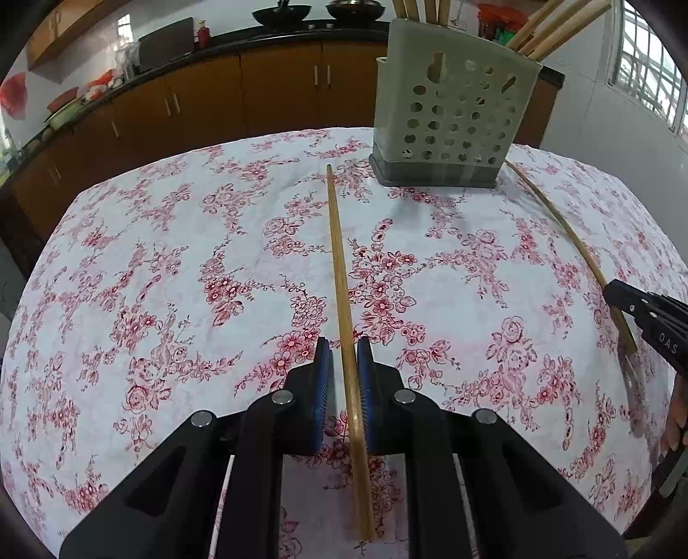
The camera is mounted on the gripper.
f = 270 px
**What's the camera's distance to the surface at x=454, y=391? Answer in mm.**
118

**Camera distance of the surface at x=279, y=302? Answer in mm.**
148

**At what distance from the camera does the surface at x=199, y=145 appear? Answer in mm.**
1145

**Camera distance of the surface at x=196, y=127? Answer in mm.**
1057

